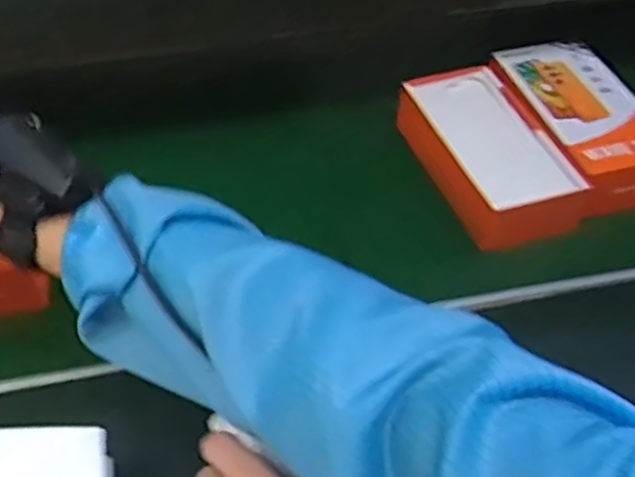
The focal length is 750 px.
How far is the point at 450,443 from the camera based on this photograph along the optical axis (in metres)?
0.31

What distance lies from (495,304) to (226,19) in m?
0.81

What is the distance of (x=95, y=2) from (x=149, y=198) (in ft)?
3.47

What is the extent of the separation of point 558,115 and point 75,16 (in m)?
0.98

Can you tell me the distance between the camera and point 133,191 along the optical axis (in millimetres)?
423

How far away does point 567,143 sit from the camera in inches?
27.18

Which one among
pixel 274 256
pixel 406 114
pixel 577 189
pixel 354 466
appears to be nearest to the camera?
pixel 354 466

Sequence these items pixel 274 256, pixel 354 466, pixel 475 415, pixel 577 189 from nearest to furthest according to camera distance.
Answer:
pixel 475 415, pixel 354 466, pixel 274 256, pixel 577 189

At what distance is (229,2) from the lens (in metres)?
1.23

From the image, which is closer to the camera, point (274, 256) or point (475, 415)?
point (475, 415)

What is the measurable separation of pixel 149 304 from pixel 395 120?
0.41 m

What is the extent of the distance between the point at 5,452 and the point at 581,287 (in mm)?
474

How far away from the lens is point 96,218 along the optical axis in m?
0.42

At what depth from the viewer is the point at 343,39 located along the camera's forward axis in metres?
1.11

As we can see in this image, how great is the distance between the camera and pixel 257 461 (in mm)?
402

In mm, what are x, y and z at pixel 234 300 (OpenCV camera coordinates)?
(-42, 31, 381)

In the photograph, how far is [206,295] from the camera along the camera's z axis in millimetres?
384

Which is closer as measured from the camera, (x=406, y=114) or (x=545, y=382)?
(x=545, y=382)

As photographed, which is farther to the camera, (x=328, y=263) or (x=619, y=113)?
(x=619, y=113)

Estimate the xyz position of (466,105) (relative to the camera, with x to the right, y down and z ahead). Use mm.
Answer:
(144, -128, 740)

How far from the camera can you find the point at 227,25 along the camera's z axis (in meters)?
1.27

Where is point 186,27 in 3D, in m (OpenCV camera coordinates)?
(-0.230, -0.371, 1.314)

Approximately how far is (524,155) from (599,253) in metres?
0.12
